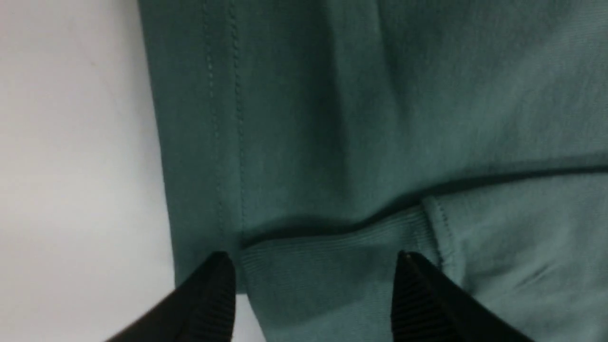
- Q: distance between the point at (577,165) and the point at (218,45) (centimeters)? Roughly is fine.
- Around 10 cm.
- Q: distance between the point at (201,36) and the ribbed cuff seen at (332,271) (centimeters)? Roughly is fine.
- Around 7 cm.
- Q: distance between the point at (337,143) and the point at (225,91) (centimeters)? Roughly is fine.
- Around 3 cm.
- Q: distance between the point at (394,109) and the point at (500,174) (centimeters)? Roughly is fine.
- Around 3 cm.
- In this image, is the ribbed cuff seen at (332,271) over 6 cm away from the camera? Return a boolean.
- True
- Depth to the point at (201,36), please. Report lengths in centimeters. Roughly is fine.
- Around 11 cm.
